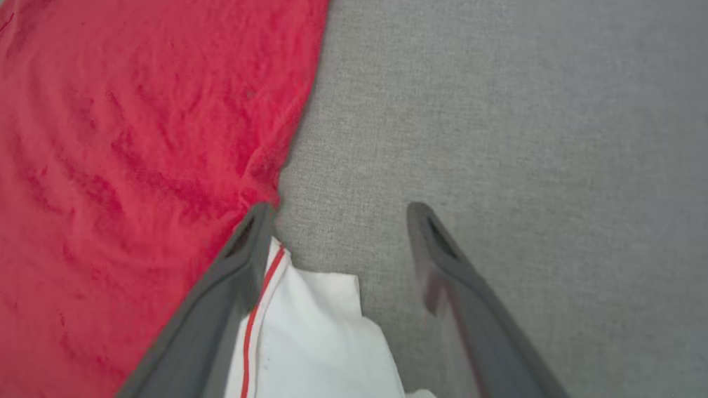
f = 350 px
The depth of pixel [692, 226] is 19.6cm.
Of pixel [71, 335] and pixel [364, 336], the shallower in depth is pixel [364, 336].
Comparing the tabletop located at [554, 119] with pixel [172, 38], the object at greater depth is pixel [172, 38].
